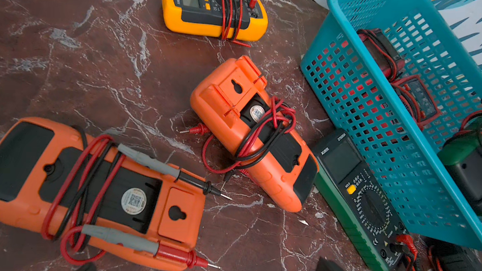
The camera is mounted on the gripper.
(1) To come at the face-up green meter from its side facing away from the gripper, should you approach it from its left or right, in the camera's view?
Solution: right
(2) If you cut the photo in half but wanted to keep the face-up green meter, which half would you throw away, left or right?
Solution: left
(3) Viewed upside down, would the orange multimeter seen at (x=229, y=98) look lower in the photo than the face-up green meter?
Solution: yes
